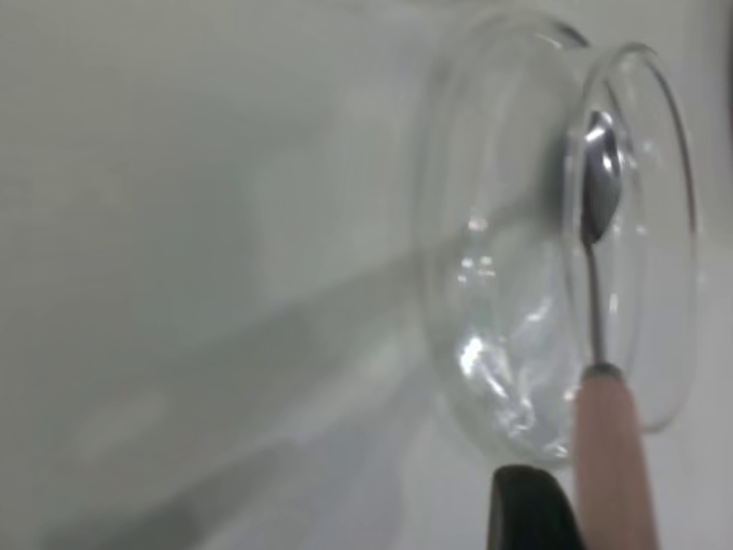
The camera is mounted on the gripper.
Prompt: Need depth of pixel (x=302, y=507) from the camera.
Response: ~144 mm

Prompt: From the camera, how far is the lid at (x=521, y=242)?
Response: ~205 mm

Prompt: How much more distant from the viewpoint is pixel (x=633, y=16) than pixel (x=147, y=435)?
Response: ~144 mm

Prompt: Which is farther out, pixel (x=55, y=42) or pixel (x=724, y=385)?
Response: pixel (x=724, y=385)

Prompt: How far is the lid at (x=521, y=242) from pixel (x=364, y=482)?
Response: ~71 mm

